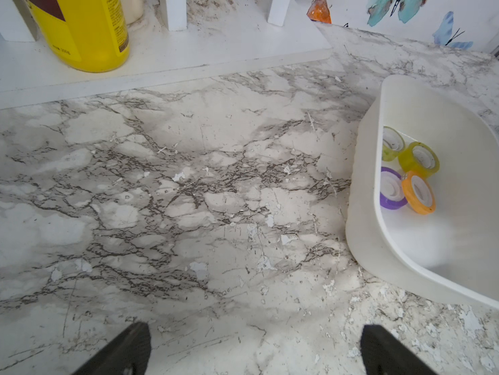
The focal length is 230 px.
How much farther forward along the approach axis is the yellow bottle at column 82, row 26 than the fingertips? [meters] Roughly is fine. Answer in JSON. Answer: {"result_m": 0.17}
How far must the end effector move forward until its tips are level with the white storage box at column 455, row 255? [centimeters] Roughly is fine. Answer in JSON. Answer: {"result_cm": 14}
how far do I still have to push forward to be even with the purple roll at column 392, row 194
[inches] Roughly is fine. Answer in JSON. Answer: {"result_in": 7}
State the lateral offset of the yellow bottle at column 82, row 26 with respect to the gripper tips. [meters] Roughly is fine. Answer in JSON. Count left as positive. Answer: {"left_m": 0.15}
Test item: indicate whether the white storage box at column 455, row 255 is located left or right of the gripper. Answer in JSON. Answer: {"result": "right"}
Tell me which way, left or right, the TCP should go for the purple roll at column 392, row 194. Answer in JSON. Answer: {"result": "right"}
